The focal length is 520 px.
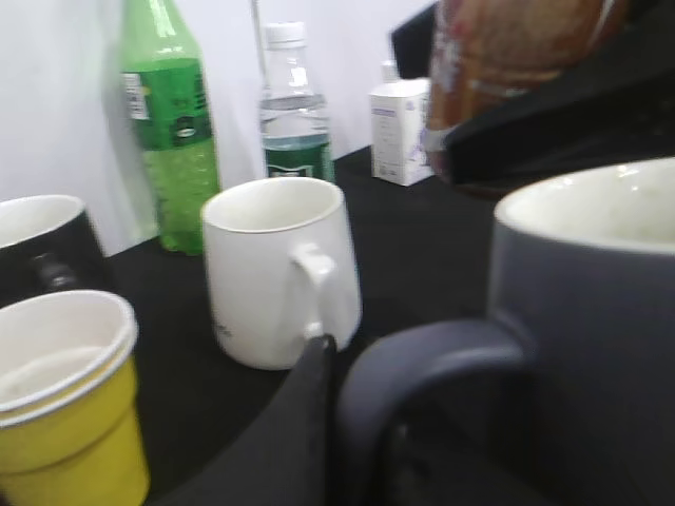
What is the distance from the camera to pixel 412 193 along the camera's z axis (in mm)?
505

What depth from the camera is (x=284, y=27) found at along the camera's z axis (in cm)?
39.5

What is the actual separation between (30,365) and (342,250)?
152mm

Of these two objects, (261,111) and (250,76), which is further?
(250,76)

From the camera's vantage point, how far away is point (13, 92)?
367 mm

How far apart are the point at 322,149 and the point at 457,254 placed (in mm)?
137

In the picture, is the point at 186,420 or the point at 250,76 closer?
the point at 186,420

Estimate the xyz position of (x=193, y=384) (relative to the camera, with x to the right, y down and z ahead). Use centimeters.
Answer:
(-7.8, 8.0, 28.1)

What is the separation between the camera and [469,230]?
421mm

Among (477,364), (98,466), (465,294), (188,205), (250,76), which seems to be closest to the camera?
(477,364)

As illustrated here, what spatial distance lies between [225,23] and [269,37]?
0.108 meters

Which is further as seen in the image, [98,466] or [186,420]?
[186,420]

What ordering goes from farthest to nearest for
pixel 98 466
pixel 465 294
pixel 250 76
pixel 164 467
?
pixel 250 76
pixel 465 294
pixel 164 467
pixel 98 466

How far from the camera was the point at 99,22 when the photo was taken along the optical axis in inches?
15.76

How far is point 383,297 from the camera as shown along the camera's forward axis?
1.122 feet

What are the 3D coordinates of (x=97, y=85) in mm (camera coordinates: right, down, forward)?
(-188, -117, 409)

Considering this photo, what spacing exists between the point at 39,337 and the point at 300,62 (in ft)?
0.917

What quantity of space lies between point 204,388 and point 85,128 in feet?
0.806

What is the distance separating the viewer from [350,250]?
0.970 ft

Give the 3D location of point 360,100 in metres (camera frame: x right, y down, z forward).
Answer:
(0.028, -0.169, 0.648)

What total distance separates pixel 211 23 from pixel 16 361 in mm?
357

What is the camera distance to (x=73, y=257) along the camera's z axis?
28.8 centimetres

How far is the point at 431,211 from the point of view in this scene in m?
0.463
